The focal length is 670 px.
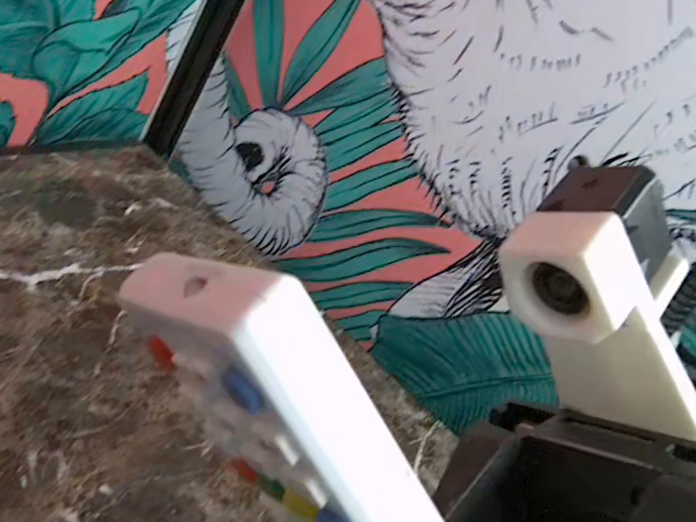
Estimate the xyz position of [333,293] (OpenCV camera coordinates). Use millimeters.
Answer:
(-17, 39, 850)

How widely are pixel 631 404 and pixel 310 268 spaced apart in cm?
66.2

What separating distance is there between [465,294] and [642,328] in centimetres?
58.5

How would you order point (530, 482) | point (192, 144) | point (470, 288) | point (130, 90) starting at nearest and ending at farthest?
point (530, 482) → point (470, 288) → point (130, 90) → point (192, 144)

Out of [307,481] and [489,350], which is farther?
[489,350]

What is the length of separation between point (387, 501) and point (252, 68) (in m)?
0.780

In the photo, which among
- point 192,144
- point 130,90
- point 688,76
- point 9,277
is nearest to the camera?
point 9,277

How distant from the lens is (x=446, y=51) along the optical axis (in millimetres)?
734

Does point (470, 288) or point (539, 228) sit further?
point (470, 288)

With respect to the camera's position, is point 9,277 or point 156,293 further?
point 9,277

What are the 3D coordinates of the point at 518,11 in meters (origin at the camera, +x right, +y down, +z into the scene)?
(0.179, -0.242, 0.694)

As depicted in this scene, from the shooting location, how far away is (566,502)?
217 mm

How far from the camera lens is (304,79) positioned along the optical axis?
817mm

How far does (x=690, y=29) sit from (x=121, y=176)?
0.601m

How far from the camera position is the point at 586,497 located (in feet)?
0.690

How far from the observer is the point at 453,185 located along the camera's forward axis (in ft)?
2.486

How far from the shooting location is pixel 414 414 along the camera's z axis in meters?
0.719

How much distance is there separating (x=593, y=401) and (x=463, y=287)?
556mm

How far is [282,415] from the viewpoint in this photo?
0.351ft

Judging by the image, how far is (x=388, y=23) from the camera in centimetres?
75.8

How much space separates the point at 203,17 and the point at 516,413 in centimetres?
71.2

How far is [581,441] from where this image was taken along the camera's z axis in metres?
0.213

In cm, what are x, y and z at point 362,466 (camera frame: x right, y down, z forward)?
(0.3, 3.3, 11.5)
